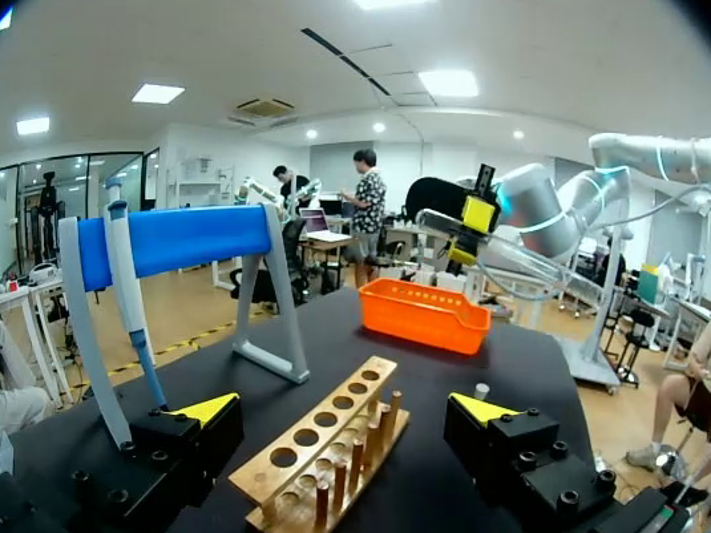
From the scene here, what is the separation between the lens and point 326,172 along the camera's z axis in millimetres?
5805

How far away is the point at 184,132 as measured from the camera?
12.258ft

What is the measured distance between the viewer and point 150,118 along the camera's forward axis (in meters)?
3.16

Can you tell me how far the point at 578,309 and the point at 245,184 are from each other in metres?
4.74

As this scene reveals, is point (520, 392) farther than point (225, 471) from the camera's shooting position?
Yes

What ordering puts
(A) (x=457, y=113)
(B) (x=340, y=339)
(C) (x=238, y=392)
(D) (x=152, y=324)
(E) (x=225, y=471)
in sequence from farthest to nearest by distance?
(A) (x=457, y=113) → (D) (x=152, y=324) → (B) (x=340, y=339) → (C) (x=238, y=392) → (E) (x=225, y=471)

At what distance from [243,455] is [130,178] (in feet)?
19.64

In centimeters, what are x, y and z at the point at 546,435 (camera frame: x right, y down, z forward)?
(5.6, 4.6, 5.6)

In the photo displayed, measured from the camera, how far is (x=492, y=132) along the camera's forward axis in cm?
376.3

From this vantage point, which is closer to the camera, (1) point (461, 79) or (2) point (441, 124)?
(1) point (461, 79)

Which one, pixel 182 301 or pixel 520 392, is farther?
pixel 182 301

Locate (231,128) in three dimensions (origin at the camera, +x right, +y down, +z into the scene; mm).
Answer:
(-2225, -2625, 4425)

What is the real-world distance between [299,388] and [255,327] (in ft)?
0.80

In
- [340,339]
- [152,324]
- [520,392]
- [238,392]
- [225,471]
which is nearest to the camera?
[225,471]

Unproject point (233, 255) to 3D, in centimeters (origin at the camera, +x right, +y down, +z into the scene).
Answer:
(-15.3, -1.6, 33.3)

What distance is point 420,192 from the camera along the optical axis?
0.34m

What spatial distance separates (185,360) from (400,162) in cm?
530.1

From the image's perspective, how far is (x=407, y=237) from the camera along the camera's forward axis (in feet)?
13.39

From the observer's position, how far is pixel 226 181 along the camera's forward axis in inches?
177.65

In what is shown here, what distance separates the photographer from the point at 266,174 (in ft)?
17.26

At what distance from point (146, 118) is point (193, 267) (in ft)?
8.86

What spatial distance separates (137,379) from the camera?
1.103ft

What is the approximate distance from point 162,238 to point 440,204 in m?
0.32
